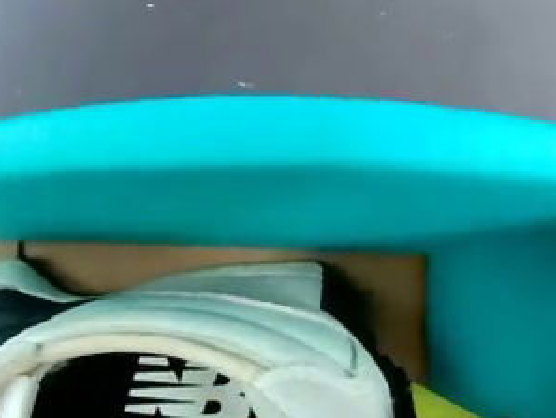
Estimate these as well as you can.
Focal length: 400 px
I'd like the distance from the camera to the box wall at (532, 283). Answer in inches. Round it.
3 in.
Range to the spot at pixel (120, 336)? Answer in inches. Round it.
3 in.
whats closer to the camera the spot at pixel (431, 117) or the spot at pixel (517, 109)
The spot at pixel (431, 117).
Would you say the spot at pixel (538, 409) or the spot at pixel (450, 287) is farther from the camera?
The spot at pixel (450, 287).
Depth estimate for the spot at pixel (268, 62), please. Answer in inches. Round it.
8 in.
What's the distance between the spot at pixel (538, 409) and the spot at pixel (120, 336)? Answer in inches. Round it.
4 in.
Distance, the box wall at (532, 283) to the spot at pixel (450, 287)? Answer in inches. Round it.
2 in.
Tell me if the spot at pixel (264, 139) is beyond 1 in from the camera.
Yes.
